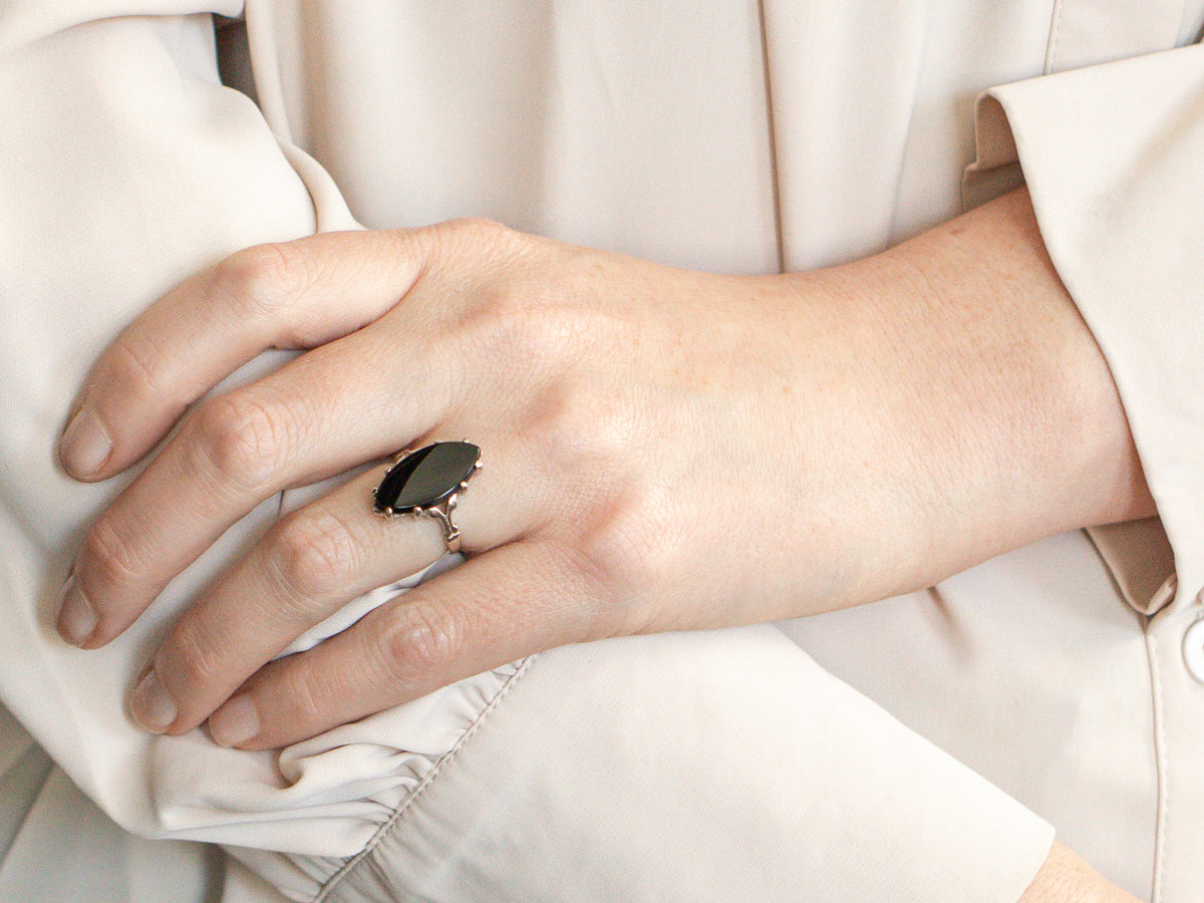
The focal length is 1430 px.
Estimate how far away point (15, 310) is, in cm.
24.9
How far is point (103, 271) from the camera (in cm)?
25.2
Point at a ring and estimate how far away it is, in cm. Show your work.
Location: (428, 484)
Opposite edges: (380, 516), (480, 452)
Apparent size = √((480 - 380)² + (516 - 452)²) = 119 px
Physical size ≈ 2.0 cm
Distance = focal length · physical size / apparent size = 1430 · 2.0 / 119 = 24.0 cm
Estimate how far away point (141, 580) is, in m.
0.248
